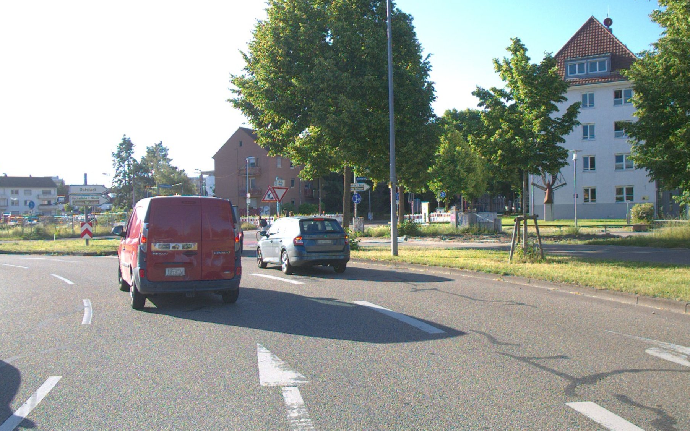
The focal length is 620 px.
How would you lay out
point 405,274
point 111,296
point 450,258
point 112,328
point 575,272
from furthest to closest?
1. point 450,258
2. point 405,274
3. point 575,272
4. point 111,296
5. point 112,328

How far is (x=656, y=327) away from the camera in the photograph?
7998mm

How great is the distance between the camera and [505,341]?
721 cm

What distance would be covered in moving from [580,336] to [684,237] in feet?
50.4

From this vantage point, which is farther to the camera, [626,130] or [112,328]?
[626,130]

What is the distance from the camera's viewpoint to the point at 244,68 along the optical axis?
2481 centimetres

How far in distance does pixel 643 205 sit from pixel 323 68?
1268 inches

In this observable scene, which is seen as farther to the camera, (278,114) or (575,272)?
(278,114)

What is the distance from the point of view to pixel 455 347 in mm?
7033

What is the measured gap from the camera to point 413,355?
660 centimetres

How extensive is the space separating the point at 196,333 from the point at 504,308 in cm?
466

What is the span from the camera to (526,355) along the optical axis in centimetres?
654

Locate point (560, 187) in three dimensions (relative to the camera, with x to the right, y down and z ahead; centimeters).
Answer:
(1967, -246, 5615)

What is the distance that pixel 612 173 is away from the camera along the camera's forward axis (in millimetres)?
54070

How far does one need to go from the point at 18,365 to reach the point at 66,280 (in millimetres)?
8891

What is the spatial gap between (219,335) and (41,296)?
5.54m

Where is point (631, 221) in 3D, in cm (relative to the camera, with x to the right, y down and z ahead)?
(1889, 35, 4048)

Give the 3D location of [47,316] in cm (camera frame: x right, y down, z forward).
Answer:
(-448, 146, 936)

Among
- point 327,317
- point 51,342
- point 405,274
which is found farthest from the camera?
point 405,274

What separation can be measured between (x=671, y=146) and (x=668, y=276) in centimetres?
882

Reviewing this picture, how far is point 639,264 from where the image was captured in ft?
48.9

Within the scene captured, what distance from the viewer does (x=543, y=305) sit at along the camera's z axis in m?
9.84

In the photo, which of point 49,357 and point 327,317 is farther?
point 327,317
